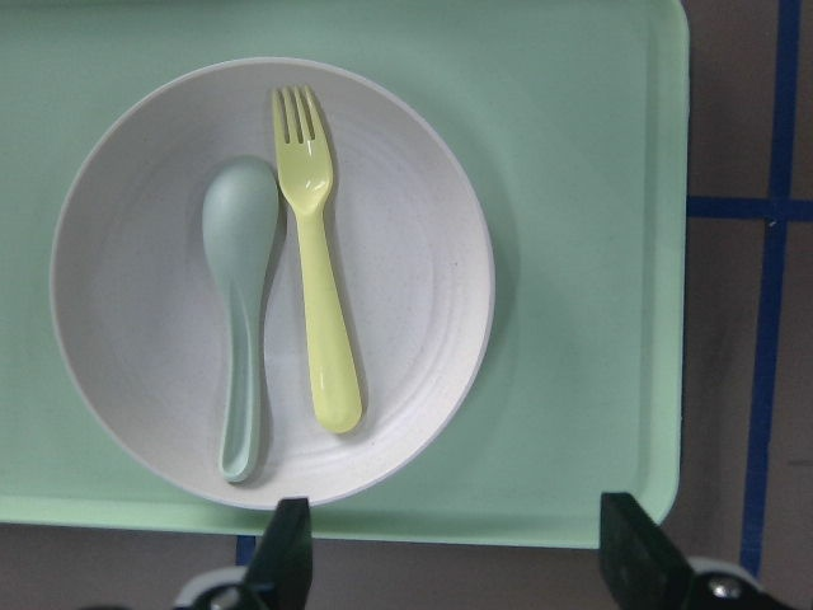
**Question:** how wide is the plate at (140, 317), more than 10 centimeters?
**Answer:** yes

